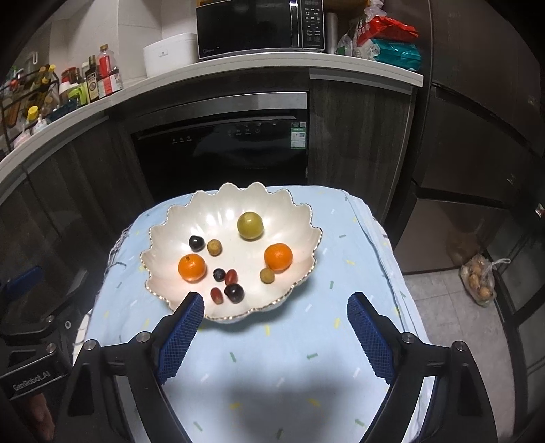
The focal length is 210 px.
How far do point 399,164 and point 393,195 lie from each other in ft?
0.425

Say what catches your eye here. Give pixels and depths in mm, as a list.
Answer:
- white scalloped bowl [279,211]: 385 mm
- green round fruit [250,224]: 357 mm
- light blue cloth [290,357]: 232 mm

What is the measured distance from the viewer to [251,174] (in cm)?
65.5

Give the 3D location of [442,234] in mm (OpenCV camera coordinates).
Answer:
(663, 1, 640)

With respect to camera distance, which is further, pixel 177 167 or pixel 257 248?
pixel 177 167

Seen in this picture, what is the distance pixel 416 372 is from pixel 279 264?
10.33 inches

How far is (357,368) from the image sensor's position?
0.209m

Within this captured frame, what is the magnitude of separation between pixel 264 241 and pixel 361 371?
26.3 centimetres

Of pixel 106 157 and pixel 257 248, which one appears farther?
pixel 106 157

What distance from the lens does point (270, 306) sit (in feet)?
0.740

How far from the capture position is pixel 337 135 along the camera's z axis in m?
0.548

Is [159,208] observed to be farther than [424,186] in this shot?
No

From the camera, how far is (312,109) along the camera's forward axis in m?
0.499

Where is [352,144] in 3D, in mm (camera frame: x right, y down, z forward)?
(233, -271, 565)

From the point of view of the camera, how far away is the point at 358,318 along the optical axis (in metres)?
0.096

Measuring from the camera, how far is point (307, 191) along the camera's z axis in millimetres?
484

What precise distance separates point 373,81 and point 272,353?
657 millimetres

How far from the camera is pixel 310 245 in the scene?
0.307 m
